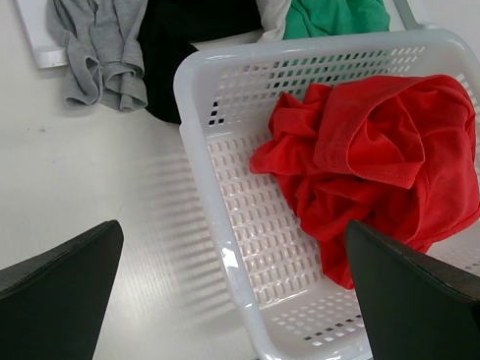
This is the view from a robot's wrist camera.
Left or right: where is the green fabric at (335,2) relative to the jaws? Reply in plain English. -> To reach the green fabric at (335,2), the hand has to go right.
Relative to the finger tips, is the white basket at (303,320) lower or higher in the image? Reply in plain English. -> The white basket at (303,320) is lower in the image.
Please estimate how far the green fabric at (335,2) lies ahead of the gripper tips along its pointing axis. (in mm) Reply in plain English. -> For the fingertips to be even with the green fabric at (335,2), the arm must advance 374 millimeters.
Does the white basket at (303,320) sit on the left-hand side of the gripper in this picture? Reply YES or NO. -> NO.
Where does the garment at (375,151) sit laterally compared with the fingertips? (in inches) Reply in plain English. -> The off-center distance of the garment at (375,151) from the gripper centerline is 4.7 inches to the right.
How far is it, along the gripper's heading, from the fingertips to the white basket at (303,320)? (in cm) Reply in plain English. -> Moving straight along its axis, the tool tip reaches the level of the white basket at (303,320) after 4.1 centimeters.
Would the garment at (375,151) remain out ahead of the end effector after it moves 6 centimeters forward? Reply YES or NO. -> YES.
